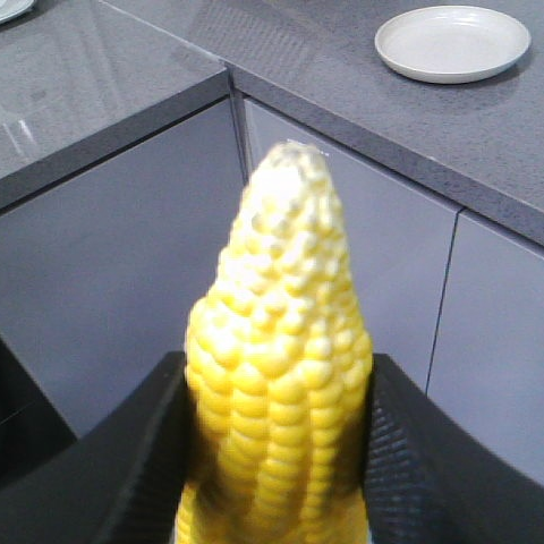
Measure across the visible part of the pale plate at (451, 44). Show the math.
Actual size ≈ 19.7 cm
Endpoints: (375, 44), (528, 44)
Size in pixels = 528 - 375 = 153 px
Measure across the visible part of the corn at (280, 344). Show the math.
Actual size ≈ 3.6 cm
Endpoints: (186, 342), (371, 346)
Size in pixels = √((371 - 186)² + (346 - 342)²) = 185 px
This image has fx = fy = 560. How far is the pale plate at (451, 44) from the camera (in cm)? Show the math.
Depth = focal length × actual size / size in pixels = 560 × 19.7 / 153 = 72.1 cm
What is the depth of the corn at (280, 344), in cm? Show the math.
Depth = focal length × actual size / size in pixels = 560 × 3.6 / 185 = 10.9 cm
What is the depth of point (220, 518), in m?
0.112
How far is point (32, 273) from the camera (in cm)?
80.0
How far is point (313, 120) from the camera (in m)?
0.752
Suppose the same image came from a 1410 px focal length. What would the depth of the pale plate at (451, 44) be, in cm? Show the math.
Depth = focal length × actual size / size in pixels = 1410 × 19.7 / 153 = 181.5 cm
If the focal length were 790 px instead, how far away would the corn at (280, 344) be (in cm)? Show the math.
Depth = focal length × actual size / size in pixels = 790 × 3.6 / 185 = 15.4 cm
